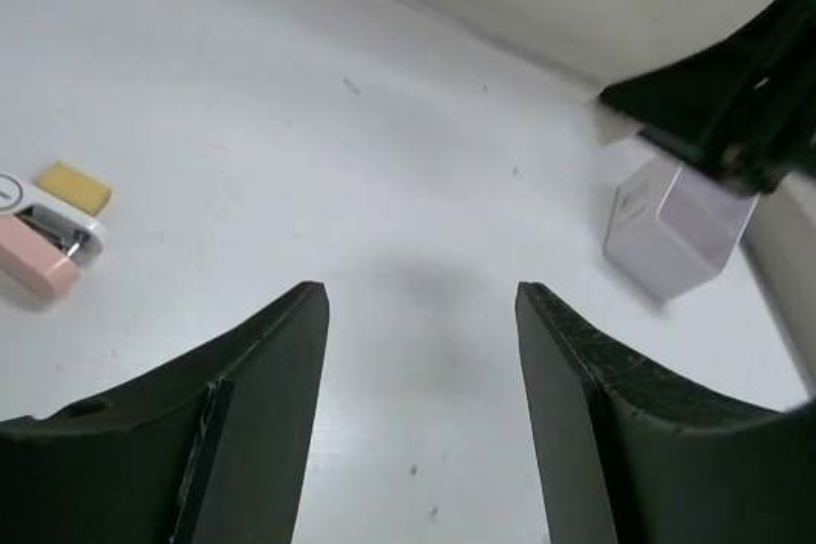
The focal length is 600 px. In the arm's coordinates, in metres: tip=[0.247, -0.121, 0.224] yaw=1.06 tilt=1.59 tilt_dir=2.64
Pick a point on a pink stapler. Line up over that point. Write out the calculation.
Pink stapler: pixel (26, 230)
Spot straight below the gripper: (188, 506)
Gap right in the picture: about -0.113 m
Gap up in the picture: about 0.105 m
Picture right, in the arm's axes = (cos(yaw), sin(yaw)) = (cos(1.06), sin(1.06)) = (0.489, 0.872)
Picture up, in the arm's axes = (-sin(yaw), cos(yaw)) = (-0.872, 0.489)
Move = gap right * picture right + gap up * picture up = -0.113 * (0.489, 0.872) + 0.105 * (-0.872, 0.489) = (-0.147, -0.047) m
Target = tip + move = (0.247, -0.121) + (-0.147, -0.047) = (0.100, -0.168) m
Distance to move = sqrt((-0.147)^2 + (-0.047)^2) = 0.154 m
Already lined up (within 0.02 m)? 0.154 >= 0.02, so no
